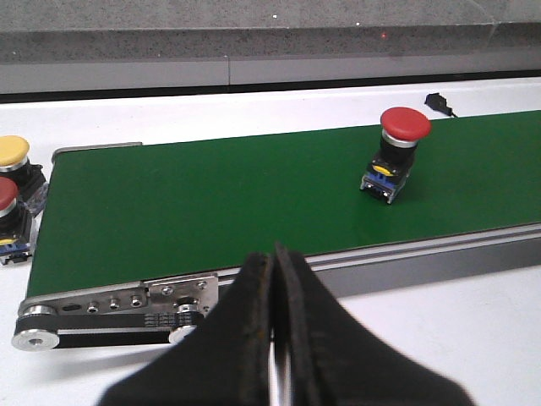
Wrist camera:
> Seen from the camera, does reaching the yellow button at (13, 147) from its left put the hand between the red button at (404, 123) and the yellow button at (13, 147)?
no
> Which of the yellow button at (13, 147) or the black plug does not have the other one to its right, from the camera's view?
the black plug
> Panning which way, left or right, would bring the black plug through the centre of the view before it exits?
right
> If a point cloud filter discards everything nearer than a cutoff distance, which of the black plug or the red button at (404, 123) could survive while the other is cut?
the black plug
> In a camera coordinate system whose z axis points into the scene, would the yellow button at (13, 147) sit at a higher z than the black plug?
no
